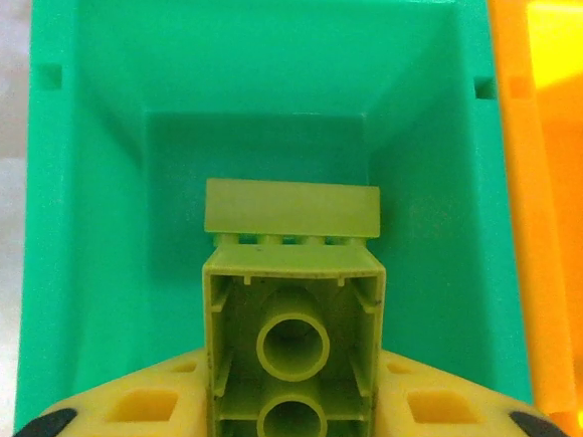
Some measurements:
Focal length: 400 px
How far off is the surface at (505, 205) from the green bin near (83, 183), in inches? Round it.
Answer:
4 in
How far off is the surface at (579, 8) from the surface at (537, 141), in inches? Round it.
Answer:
2 in
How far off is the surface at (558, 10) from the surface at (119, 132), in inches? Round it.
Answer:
5 in
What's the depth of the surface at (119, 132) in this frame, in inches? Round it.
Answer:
5 in
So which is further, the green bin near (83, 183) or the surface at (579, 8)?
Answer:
the surface at (579, 8)
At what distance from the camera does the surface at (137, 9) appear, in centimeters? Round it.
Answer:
11 cm
